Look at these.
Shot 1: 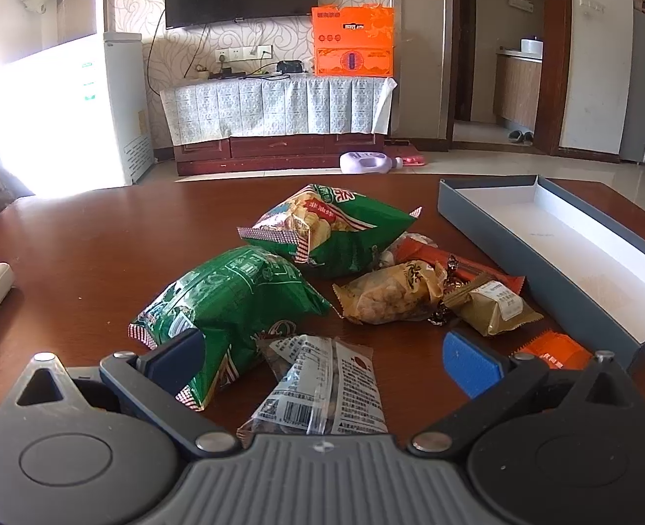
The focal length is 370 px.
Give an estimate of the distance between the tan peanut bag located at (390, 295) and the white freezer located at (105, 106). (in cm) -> roughly 189.0 cm
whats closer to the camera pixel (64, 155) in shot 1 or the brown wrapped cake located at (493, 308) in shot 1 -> That would be the brown wrapped cake located at (493, 308) in shot 1.
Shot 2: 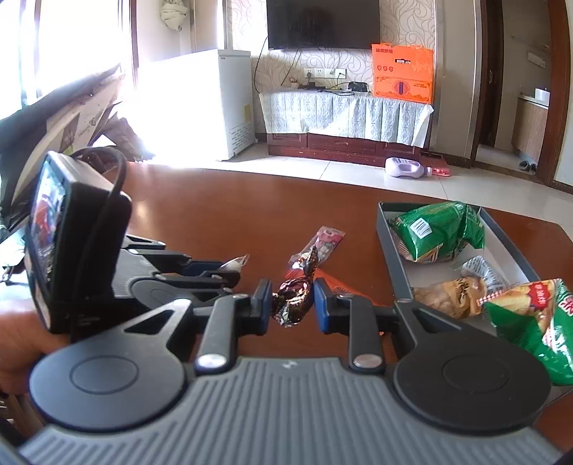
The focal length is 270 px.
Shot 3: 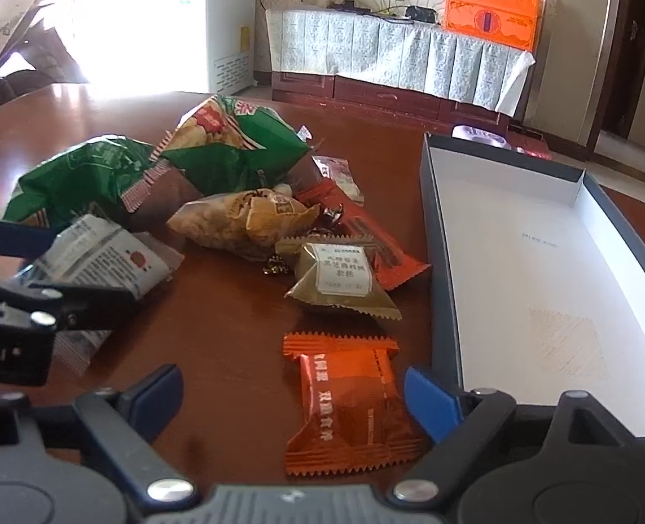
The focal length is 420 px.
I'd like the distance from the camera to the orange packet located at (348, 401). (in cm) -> 16.0 cm from the camera.
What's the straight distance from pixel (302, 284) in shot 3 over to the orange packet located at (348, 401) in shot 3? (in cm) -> Best guess: 7.1 cm.
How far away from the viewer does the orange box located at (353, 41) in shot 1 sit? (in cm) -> Roughly 162.9 cm from the viewpoint.
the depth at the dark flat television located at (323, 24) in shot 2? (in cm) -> About 172.2 cm.
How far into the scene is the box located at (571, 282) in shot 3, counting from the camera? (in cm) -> Close to 26.7 cm.
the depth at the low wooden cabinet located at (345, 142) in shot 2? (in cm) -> I'd say 186.7 cm.
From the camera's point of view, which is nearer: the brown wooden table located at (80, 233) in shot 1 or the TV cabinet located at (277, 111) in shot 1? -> That would be the brown wooden table.
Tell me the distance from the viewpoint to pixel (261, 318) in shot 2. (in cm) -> Close to 8.8 cm.
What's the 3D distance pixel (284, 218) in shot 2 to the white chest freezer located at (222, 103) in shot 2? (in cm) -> It comes to 171.5 cm.
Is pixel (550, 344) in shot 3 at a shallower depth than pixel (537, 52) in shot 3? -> yes
